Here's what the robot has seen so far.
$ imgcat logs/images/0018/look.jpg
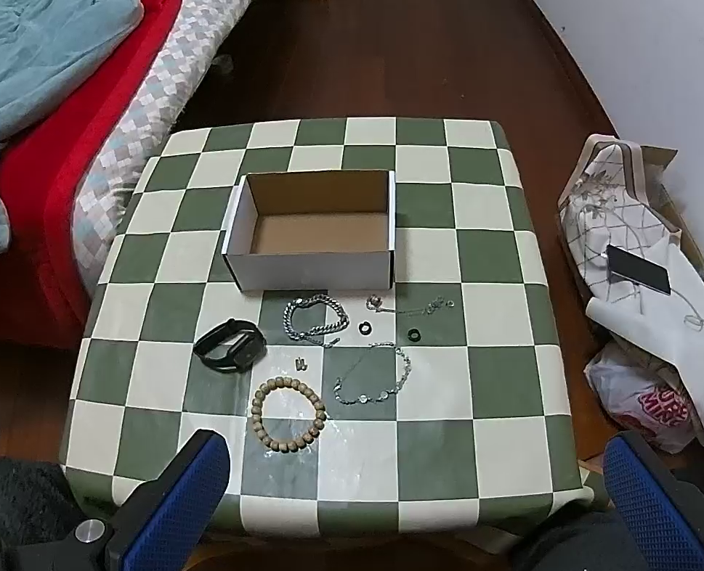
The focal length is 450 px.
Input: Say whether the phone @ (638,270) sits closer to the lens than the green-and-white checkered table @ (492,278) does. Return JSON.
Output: {"answer": false}
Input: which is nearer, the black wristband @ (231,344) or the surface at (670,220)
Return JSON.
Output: {"answer": "black wristband @ (231,344)"}
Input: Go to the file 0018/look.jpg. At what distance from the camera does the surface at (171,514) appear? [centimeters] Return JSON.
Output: {"answer_cm": 7.7}
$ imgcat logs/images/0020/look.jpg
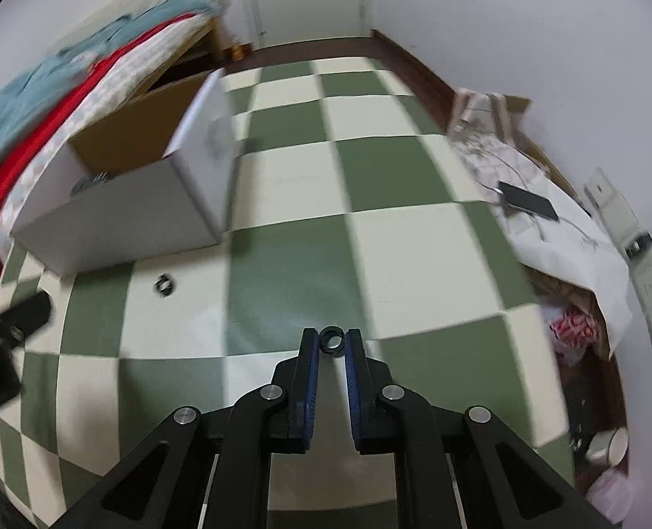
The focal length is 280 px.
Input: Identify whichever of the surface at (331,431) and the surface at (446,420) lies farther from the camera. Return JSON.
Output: {"answer": "surface at (331,431)"}
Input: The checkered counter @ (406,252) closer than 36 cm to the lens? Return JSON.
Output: {"answer": true}
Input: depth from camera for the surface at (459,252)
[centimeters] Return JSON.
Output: {"answer_cm": 14.9}
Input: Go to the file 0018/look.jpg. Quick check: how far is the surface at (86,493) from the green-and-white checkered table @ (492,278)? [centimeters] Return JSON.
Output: {"answer_cm": 52.0}
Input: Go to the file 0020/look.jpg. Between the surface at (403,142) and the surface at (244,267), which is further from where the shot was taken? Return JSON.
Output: {"answer": "surface at (403,142)"}
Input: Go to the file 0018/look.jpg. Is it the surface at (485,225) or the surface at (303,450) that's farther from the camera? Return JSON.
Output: {"answer": "surface at (485,225)"}
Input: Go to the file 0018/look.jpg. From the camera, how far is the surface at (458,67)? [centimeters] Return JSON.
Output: {"answer_cm": 149.8}
